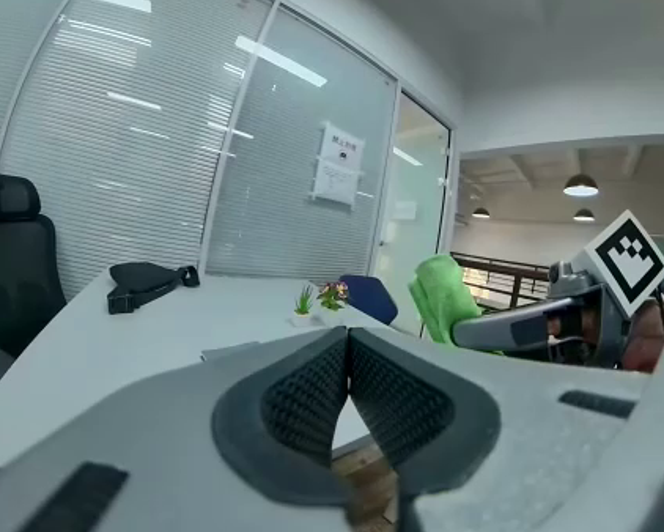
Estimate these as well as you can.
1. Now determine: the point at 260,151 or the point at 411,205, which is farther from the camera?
point at 411,205
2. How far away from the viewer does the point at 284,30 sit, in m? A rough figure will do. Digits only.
0.9
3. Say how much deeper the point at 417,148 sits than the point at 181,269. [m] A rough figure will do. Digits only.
1.0
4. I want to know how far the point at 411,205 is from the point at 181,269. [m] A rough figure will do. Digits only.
1.8
